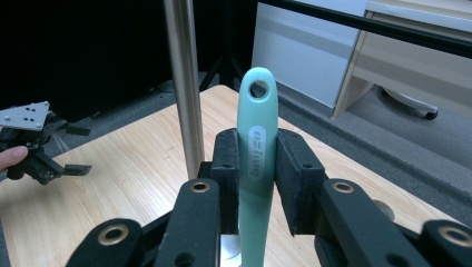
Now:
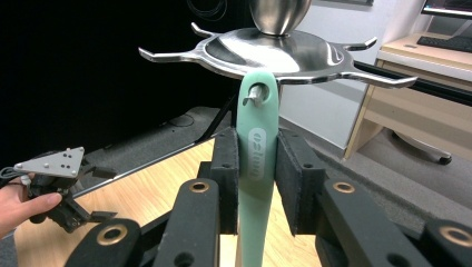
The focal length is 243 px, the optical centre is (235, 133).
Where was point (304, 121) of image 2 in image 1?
[293, 82]
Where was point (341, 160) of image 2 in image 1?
[329, 119]
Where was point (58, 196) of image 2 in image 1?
[24, 149]
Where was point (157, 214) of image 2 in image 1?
[135, 168]
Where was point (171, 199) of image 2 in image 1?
[150, 155]
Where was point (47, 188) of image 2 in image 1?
[15, 143]
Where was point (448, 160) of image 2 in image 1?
[434, 115]
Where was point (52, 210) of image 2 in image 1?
[22, 163]
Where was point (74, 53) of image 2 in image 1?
[44, 14]
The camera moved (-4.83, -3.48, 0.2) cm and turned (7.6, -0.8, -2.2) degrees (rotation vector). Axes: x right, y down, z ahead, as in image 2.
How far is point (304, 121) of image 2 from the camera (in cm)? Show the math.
Match in image 1: (293, 82)
Lens distortion: small
With the camera's turn undone = (293, 82) rotated by (-7.6, 0.8, 2.2) degrees = (297, 117)
Disparity in x = 297 - 304 = -7 px, too small to triangulate
Depth by eye ~ 172.5 cm
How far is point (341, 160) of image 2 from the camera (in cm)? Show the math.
Match in image 1: (329, 119)
Lens distortion: small
With the camera's turn undone = (329, 119) rotated by (-7.6, 0.8, 2.2) degrees = (333, 155)
Disparity in x = 333 - 341 = -8 px, too small to triangulate
Depth by eye ~ 159.4 cm
